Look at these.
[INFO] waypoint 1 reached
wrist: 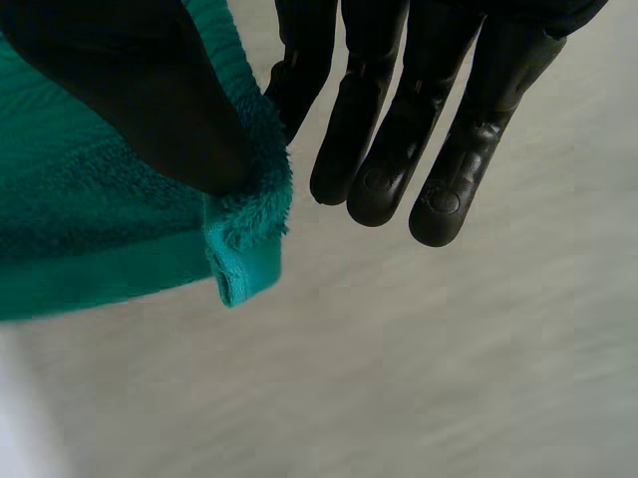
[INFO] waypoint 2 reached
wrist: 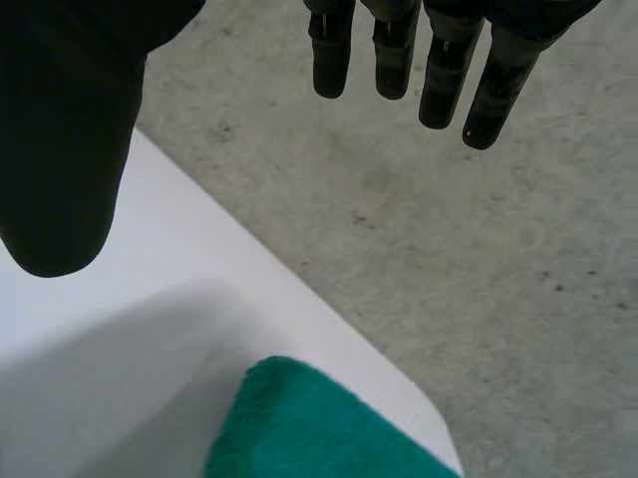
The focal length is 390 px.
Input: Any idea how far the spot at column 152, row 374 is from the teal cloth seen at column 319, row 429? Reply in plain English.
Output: The spot at column 152, row 374 and the teal cloth seen at column 319, row 429 are 3.3 inches apart.
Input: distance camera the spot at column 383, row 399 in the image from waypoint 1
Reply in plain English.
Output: Looking through the camera, the spot at column 383, row 399 in the image from waypoint 1 is about 23.0 inches away.
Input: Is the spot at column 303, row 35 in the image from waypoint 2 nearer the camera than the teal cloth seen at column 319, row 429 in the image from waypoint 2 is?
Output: No.
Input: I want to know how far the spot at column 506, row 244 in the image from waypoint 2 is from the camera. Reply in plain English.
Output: The spot at column 506, row 244 in the image from waypoint 2 sits 18.4 inches from the camera.
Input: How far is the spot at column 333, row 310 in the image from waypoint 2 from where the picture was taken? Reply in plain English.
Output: The distance between the lens and the spot at column 333, row 310 in the image from waypoint 2 is 19.8 inches.
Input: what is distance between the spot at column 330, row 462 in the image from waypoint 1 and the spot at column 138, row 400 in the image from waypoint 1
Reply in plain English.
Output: The spot at column 138, row 400 in the image from waypoint 1 lies at a distance from the spot at column 330, row 462 in the image from waypoint 1 of about 11.4 inches.
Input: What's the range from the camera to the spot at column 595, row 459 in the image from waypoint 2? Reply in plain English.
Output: The z-distance from the camera to the spot at column 595, row 459 in the image from waypoint 2 is 19.1 inches.
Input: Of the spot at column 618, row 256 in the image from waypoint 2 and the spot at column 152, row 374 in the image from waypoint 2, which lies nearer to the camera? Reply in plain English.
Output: Out of the spot at column 618, row 256 in the image from waypoint 2 and the spot at column 152, row 374 in the image from waypoint 2, closest to the camera is the spot at column 152, row 374 in the image from waypoint 2.
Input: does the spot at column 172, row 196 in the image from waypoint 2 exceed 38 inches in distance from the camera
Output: No.
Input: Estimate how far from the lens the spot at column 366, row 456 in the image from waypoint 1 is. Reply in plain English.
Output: The spot at column 366, row 456 in the image from waypoint 1 sits 22.9 inches from the camera.
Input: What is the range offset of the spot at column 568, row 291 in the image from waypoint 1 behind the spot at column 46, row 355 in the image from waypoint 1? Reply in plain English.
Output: Taking the spot at column 46, row 355 in the image from waypoint 1 as the reference, the spot at column 568, row 291 in the image from waypoint 1 is farther away by 3.6 inches.
